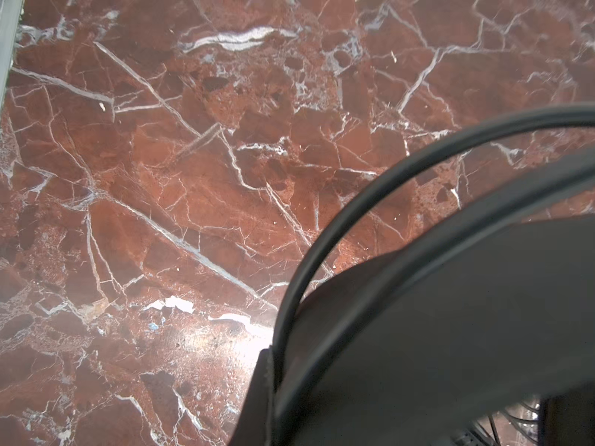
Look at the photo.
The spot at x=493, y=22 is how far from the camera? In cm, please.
30.3 centimeters

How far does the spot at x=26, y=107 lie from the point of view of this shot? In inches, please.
9.7 inches

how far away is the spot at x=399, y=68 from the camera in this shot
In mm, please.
292 millimeters

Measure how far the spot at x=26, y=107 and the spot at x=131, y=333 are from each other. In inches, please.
9.9 inches

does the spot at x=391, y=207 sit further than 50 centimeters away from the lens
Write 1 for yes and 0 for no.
0

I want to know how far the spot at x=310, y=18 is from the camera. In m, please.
0.277 meters

